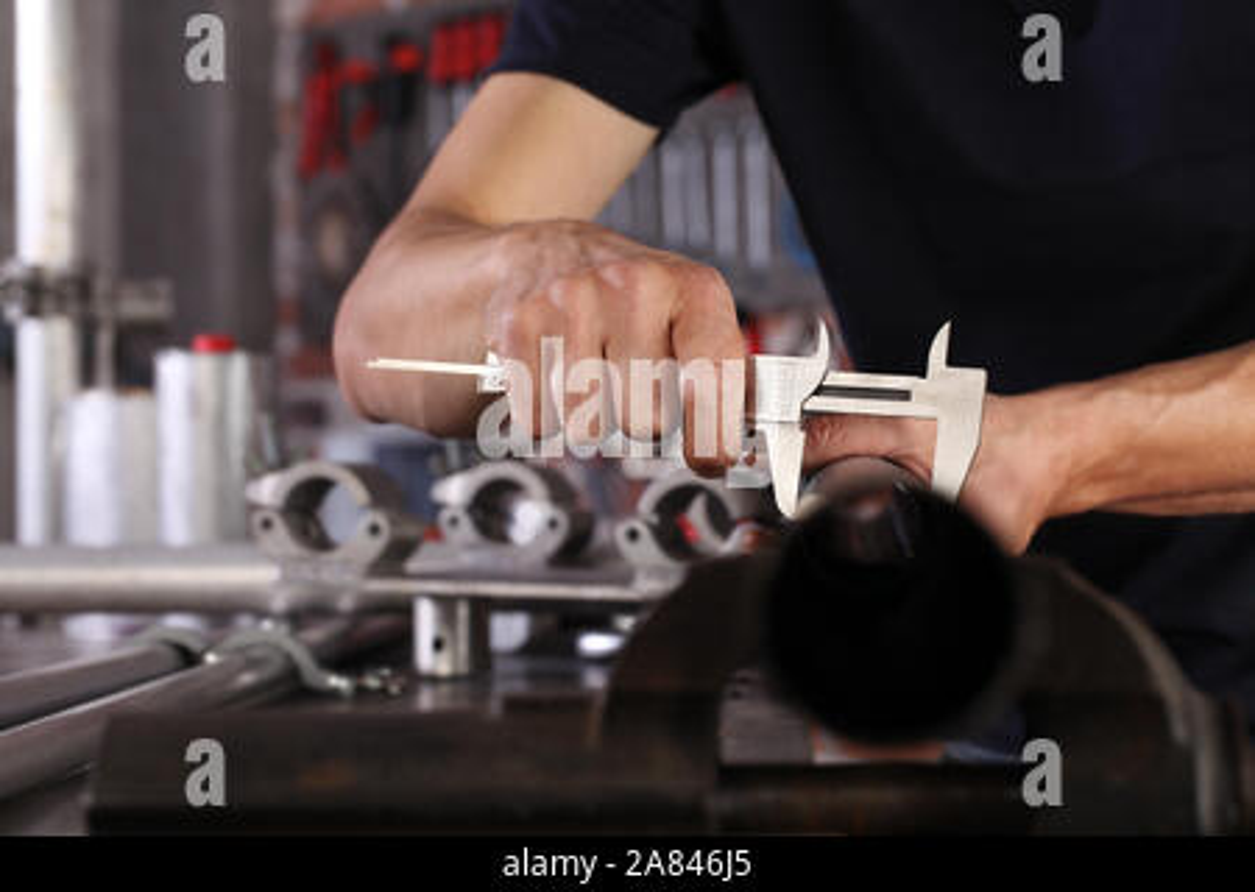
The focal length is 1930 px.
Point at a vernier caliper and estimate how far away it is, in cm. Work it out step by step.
Location: (826, 397)
Opposite edges: (369, 363), (983, 413)
Span in the image = sqrt((983 - 369)^2 + (413 - 363)^2) = 616 px
True span ≈ 23.6 cm
Distance = focal length * true span / span in the image = 1930 * 23.6 / 616 = 73.9 cm
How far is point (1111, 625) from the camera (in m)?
0.599
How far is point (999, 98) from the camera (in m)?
1.074
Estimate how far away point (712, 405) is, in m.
0.746
